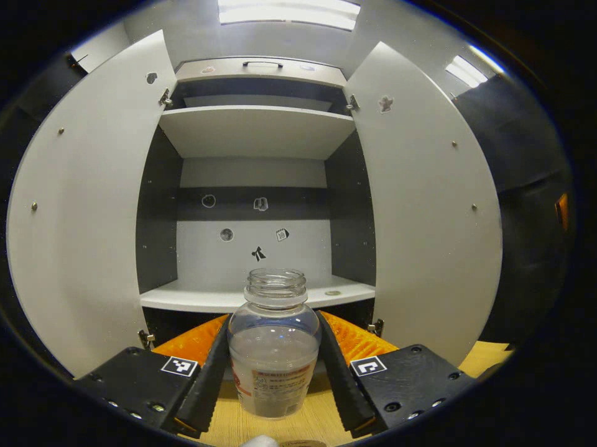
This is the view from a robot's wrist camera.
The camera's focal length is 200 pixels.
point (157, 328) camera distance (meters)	0.272
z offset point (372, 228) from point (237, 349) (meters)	0.306
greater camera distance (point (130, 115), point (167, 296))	point (167, 296)
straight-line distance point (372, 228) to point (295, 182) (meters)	0.318
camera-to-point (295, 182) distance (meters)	0.620
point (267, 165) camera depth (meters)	0.602
